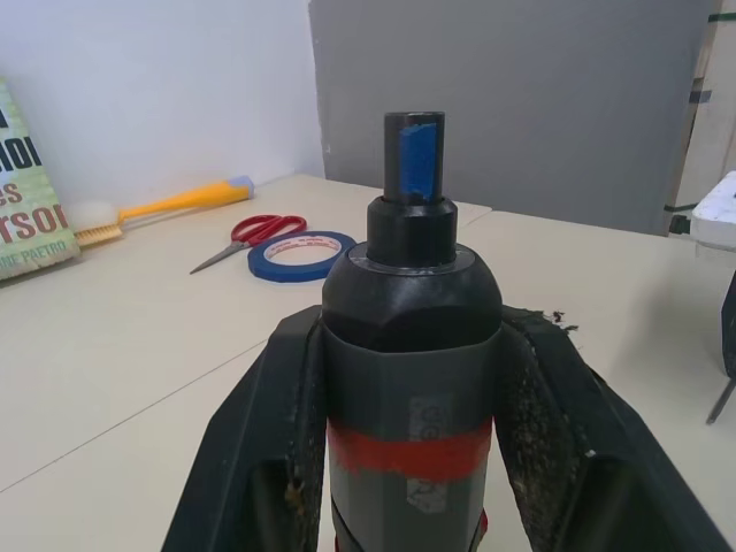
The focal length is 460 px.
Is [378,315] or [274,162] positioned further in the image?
[274,162]

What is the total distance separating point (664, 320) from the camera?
301 mm

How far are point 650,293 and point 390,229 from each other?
0.327 m

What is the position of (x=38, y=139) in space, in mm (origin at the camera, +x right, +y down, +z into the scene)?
(-359, -150, 487)

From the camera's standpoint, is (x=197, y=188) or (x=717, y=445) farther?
(x=197, y=188)

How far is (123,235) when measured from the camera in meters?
0.550

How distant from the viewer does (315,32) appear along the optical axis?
72.2 centimetres

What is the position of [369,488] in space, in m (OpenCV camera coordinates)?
(0.000, 0.040, 0.085)

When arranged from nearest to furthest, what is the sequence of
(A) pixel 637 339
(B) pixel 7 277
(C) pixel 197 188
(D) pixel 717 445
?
(D) pixel 717 445
(A) pixel 637 339
(B) pixel 7 277
(C) pixel 197 188

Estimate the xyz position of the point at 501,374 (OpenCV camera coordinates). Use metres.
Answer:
(0.024, 0.018, 0.082)

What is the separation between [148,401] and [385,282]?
0.244 metres

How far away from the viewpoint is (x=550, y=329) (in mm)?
78

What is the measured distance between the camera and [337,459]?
9.0cm

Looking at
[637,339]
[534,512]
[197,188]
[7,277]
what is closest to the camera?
[534,512]

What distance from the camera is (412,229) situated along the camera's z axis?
76 mm

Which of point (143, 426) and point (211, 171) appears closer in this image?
point (143, 426)

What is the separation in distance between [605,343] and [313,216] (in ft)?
1.205

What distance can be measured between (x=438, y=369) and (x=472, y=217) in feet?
1.489

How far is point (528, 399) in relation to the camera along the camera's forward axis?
0.071 metres

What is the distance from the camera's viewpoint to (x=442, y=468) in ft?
0.268

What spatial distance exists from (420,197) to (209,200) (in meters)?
0.601

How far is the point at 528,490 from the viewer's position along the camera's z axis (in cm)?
7.3

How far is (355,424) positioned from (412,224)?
0.037 m
